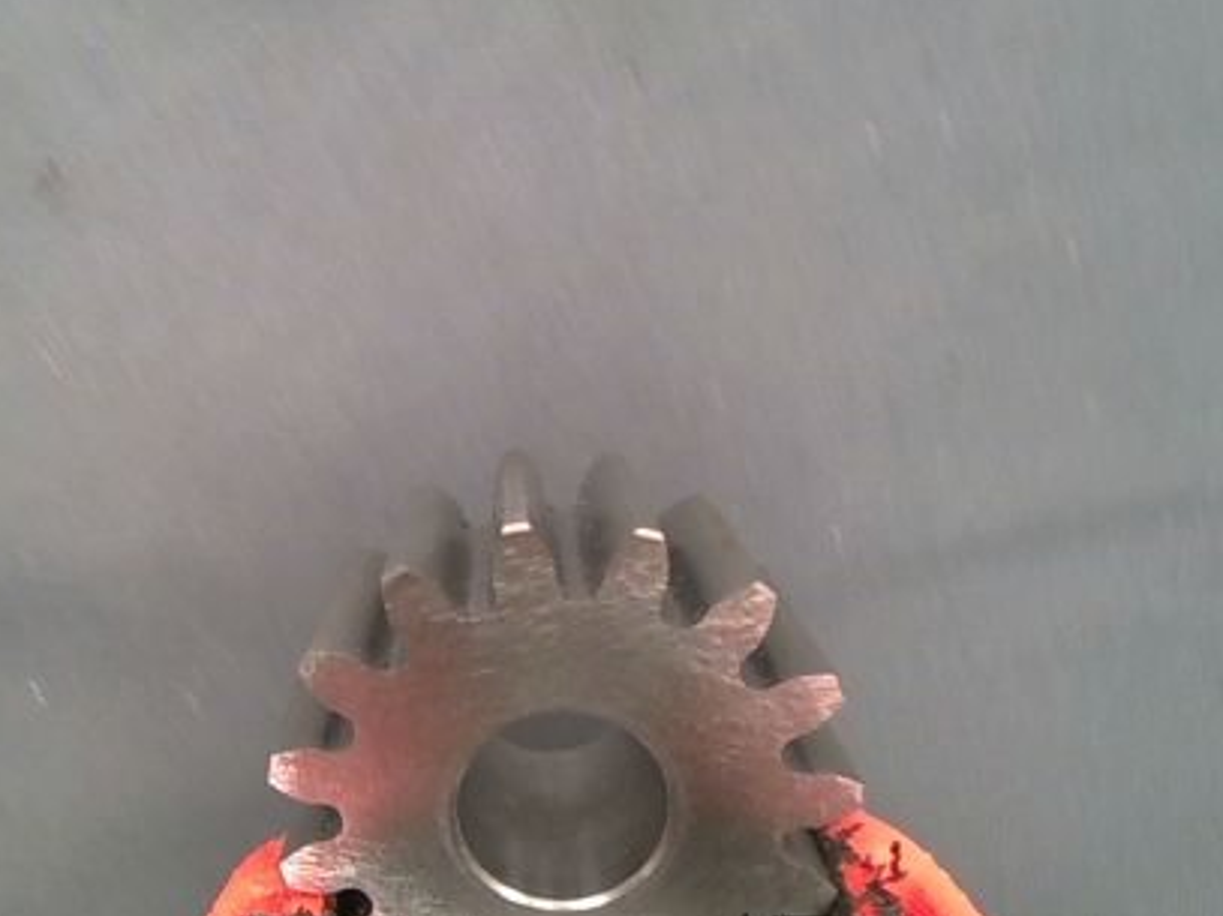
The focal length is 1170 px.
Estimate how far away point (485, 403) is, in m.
0.153
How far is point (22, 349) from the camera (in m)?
0.152
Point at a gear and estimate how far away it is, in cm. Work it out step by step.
Pixel: (560, 785)
Endpoints: (368, 895), (774, 611)
Span in pixels = √((774 - 368)² + (895 - 611)²) = 495 px
Real span ≈ 3.4 cm
Depth = focal length · real span / span in pixels = 1170 · 3.4 / 495 = 8.0 cm
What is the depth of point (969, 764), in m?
0.163
